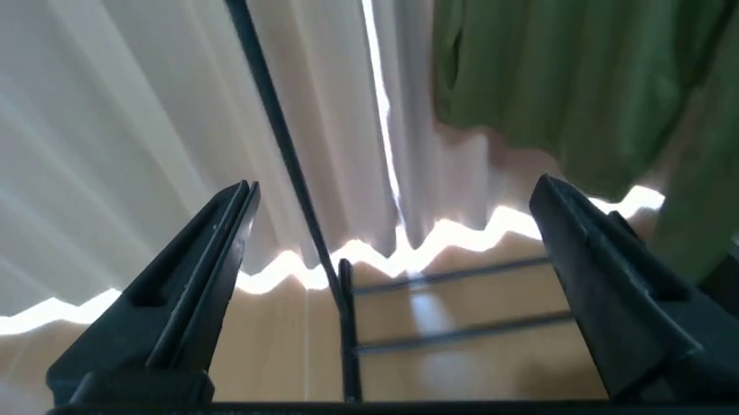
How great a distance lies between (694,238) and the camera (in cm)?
48.9

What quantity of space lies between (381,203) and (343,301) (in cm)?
23.6

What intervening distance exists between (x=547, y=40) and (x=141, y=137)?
72.8 centimetres

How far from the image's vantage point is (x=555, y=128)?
0.588 metres

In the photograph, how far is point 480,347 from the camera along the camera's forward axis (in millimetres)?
817

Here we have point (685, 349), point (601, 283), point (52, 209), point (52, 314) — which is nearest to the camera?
point (685, 349)

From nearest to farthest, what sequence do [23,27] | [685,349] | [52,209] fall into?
[685,349] → [23,27] → [52,209]

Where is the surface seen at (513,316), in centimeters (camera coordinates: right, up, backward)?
(34.0, -25.3, -85.2)

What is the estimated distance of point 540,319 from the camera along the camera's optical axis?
83.0 centimetres

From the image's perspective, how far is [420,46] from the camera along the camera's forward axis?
0.651 meters

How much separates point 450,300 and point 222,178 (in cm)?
59.3

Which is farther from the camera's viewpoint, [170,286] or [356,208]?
[356,208]

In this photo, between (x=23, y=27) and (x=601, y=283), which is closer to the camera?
(x=601, y=283)

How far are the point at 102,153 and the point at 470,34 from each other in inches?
27.90

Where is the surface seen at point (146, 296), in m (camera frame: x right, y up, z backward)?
(-0.057, -0.024, -0.099)

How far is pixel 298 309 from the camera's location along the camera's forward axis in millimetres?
957

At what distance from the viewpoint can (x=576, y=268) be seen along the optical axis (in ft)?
0.408

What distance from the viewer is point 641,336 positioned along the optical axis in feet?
0.311

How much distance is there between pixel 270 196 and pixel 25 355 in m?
0.816

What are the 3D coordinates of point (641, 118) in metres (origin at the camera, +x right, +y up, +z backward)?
(0.352, 0.110, -0.472)

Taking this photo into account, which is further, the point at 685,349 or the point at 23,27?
the point at 23,27

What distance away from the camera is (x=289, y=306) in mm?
970

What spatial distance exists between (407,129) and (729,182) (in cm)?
47.6
